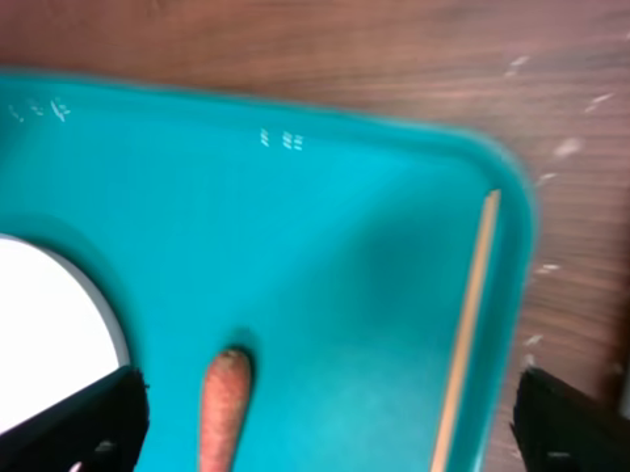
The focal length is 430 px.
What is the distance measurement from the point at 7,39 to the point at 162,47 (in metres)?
0.127

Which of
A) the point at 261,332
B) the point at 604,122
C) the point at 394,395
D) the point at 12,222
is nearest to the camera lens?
the point at 604,122

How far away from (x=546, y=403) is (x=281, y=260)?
0.614 ft

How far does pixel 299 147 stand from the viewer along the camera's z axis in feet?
0.801

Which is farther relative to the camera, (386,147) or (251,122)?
(251,122)

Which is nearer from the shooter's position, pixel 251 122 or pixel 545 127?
pixel 545 127

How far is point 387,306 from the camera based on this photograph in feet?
0.784

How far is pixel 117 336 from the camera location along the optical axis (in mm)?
292

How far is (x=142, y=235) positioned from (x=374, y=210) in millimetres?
155

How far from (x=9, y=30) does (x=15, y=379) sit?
255 millimetres

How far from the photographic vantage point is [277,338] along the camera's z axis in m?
0.262

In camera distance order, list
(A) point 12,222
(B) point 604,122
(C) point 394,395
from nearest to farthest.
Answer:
(B) point 604,122, (C) point 394,395, (A) point 12,222

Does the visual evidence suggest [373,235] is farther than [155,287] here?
No

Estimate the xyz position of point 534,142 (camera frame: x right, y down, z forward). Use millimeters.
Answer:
(111, -47, 209)

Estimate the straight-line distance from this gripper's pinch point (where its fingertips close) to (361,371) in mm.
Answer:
161

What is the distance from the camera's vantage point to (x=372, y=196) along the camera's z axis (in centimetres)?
23.5

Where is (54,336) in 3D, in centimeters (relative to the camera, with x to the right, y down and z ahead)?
(-18.6, 7.2, 31.0)

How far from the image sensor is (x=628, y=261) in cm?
20.2

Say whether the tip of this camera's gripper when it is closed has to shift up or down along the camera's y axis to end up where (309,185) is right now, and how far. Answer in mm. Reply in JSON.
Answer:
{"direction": "up", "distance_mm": 63}

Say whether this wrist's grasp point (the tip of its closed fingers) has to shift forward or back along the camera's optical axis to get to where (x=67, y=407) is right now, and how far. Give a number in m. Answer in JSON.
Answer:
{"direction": "back", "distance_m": 0.021}

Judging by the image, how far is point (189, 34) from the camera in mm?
260

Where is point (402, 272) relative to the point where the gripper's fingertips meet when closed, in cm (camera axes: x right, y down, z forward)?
(4.5, -1.5, 13.9)

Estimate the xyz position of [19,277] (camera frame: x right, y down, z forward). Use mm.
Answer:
(-209, 29, 307)

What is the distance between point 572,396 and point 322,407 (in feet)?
0.660

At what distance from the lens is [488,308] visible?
22.1 centimetres

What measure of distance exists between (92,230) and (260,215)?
12.6 centimetres

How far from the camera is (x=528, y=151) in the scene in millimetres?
210
